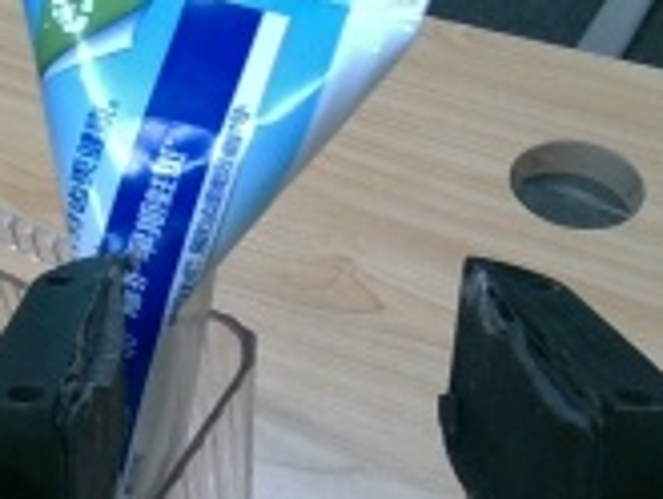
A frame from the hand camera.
Q1. What depth would a depth sensor at the camera report for the spot at x=476, y=195 in meters? Return JSON.
A1. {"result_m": 0.348}

Q2. What depth would a depth sensor at the camera report for the tube at x=190, y=118 in meters? Return JSON.
A2. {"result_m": 0.117}

Q3. What depth would a depth sensor at the camera report for the spot at x=319, y=263 in meters? Return JSON.
A3. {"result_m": 0.323}

Q4. What depth would a depth sensor at the camera report for the spot at x=516, y=436 in meters? Return JSON.
A4. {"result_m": 0.089}

Q5. What depth would a depth sensor at the camera report for the spot at x=182, y=54 in meters? Return JSON.
A5. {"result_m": 0.117}

